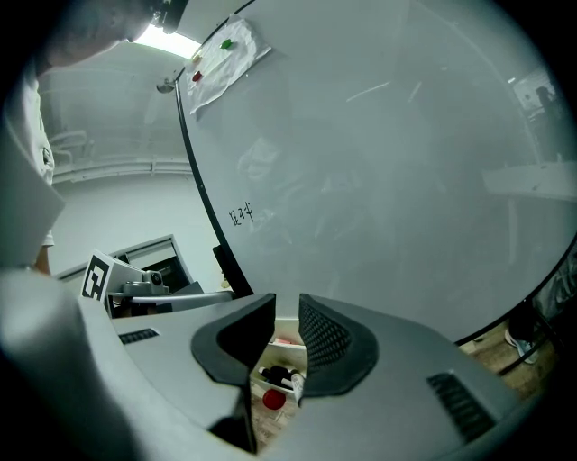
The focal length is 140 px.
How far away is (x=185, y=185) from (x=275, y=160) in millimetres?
2727

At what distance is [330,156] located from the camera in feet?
0.426

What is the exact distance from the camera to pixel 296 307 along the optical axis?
0.195 meters

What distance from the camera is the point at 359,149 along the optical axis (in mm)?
116

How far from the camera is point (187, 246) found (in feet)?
5.978

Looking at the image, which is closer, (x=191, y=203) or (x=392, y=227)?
(x=392, y=227)

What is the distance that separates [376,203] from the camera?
122mm

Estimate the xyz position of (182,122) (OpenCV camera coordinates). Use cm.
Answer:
(-25.3, -25.8, 22.3)

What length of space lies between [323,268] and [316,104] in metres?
0.194

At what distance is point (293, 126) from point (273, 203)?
0.098 m

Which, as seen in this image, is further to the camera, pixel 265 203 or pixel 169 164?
pixel 169 164

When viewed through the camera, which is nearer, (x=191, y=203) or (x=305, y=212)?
(x=305, y=212)

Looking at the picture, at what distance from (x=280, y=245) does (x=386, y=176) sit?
5.77 inches

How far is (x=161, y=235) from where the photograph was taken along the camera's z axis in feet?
5.105

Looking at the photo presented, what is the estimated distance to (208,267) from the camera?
1.951 meters

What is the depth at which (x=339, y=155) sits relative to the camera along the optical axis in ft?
0.412

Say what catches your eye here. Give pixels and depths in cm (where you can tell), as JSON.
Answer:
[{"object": "tray", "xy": [290, 348], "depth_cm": 15.7}, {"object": "black marker", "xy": [279, 375]}]

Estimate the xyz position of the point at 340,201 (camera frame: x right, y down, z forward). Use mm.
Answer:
(55, -30, 137)
